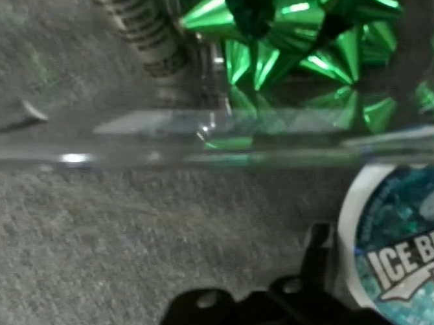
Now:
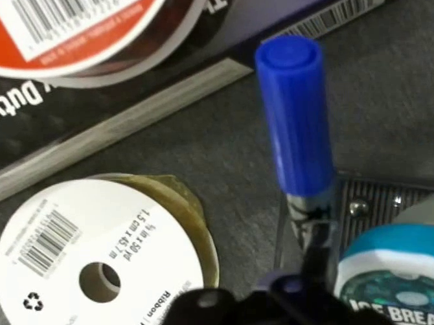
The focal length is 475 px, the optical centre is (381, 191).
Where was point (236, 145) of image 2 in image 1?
out of view
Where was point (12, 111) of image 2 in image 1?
out of view
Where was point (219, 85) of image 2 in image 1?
out of view
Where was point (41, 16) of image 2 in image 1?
out of view
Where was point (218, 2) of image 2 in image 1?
out of view
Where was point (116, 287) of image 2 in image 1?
out of view
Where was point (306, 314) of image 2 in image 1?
on the gripper
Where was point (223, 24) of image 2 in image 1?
out of view
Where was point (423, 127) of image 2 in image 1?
out of view
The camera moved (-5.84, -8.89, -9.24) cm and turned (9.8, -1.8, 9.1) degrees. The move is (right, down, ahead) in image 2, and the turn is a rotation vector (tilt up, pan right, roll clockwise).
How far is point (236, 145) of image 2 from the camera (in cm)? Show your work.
In image 1: out of view, so can't triangulate
Estimated depth ≈ 23.1 cm
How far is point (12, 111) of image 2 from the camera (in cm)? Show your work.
In image 1: out of view, so can't triangulate
Estimated depth ≈ 17.4 cm
